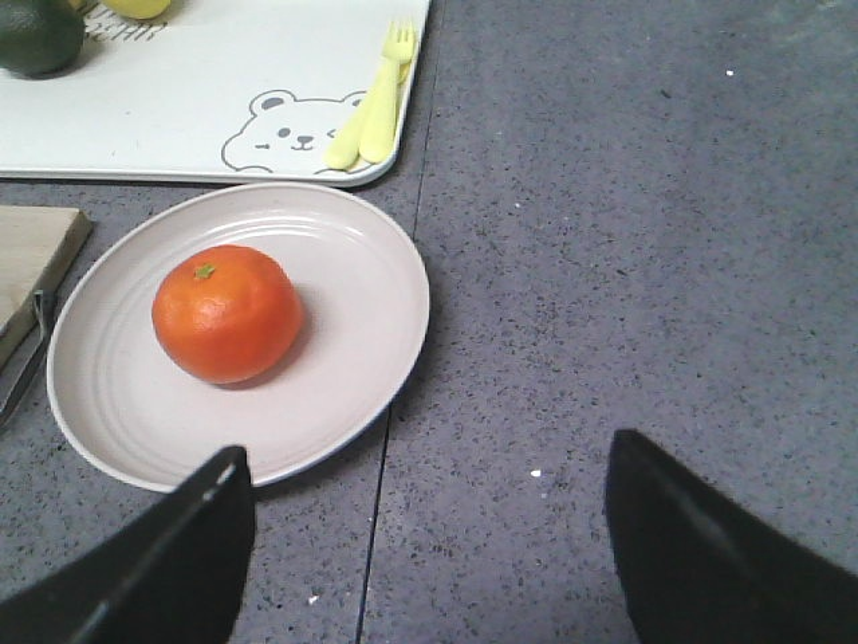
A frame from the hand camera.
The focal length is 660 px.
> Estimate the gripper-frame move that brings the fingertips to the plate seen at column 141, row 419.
Left: 14.9 centimetres, down: 10.2 centimetres and forward: 19.8 centimetres
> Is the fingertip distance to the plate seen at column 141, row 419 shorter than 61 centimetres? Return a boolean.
True
